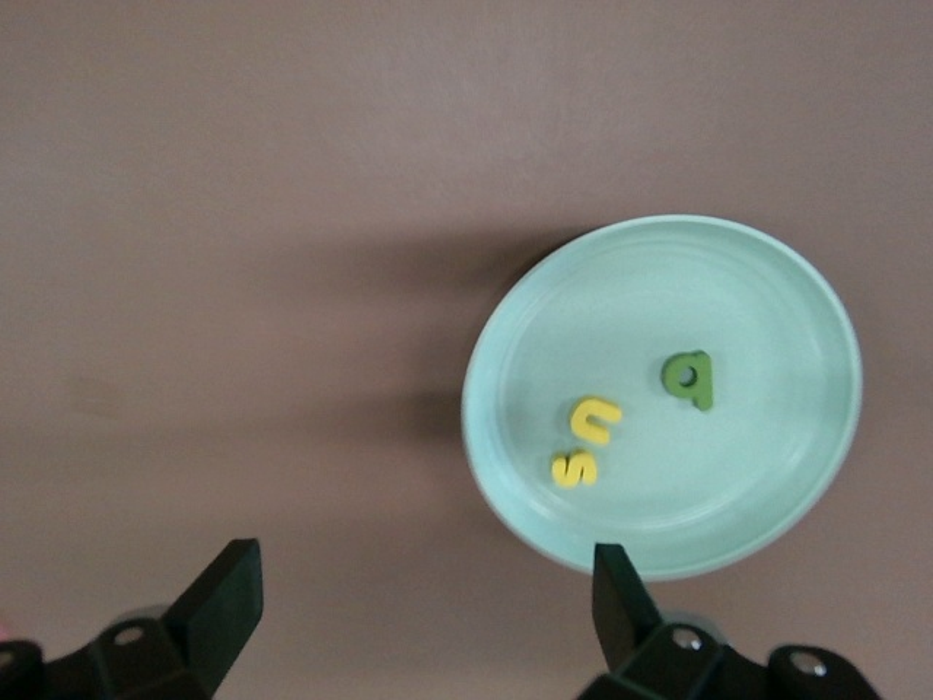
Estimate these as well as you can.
> how far to the blue plate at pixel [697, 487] from the fingertips
Report lengths in cm. No need to be exact.
21 centimeters in a straight line.
